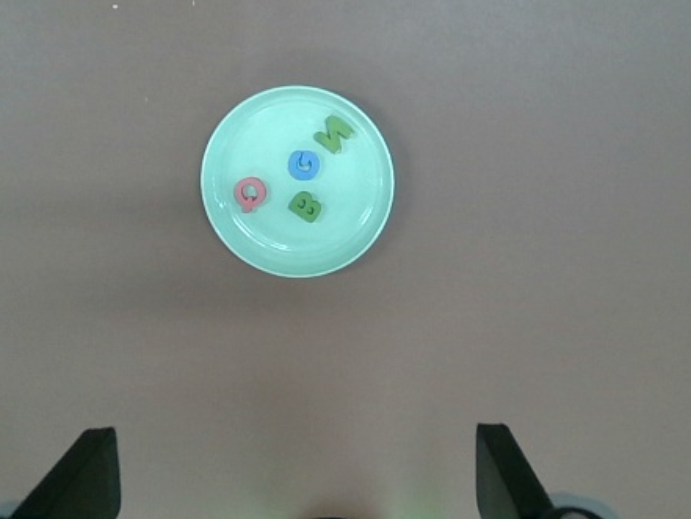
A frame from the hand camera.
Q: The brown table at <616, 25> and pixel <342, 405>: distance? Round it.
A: roughly 50 cm
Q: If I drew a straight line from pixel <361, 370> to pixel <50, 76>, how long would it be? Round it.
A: The distance is about 46 cm.
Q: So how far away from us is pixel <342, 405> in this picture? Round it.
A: About 71 cm from the camera.
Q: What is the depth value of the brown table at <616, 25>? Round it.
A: The camera is 59 cm from the brown table at <616, 25>.
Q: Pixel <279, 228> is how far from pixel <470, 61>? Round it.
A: It's about 26 cm.
